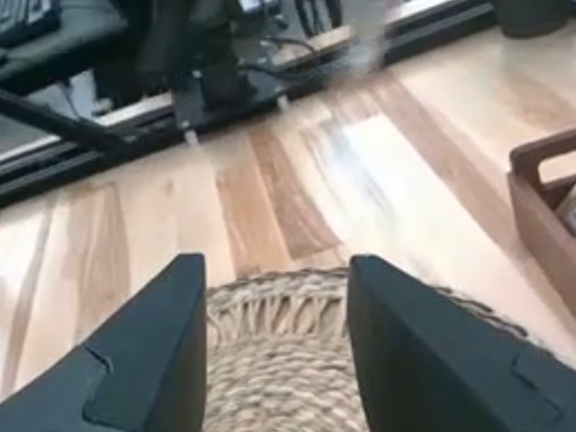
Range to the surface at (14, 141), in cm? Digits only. 80.0
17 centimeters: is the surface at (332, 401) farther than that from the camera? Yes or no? Yes.
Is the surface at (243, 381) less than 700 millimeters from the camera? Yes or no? Yes.
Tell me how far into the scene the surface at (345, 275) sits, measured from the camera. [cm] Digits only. 50.9
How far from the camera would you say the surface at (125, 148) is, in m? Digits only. 0.788
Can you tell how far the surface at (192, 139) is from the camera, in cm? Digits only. 77.6
